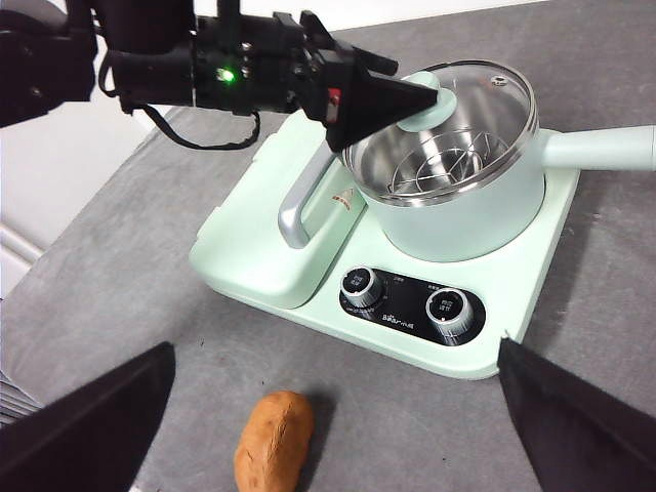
### Would a 0.5 m forward shift leave the gripper's fingertips beyond the lid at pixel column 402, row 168? (Y/N)
Y.

### Would you say the gripper sits to the left of the potato? (Y/N)
N.

### In terms of the image's left and right, which way does the potato go to reach the lid?
Right.

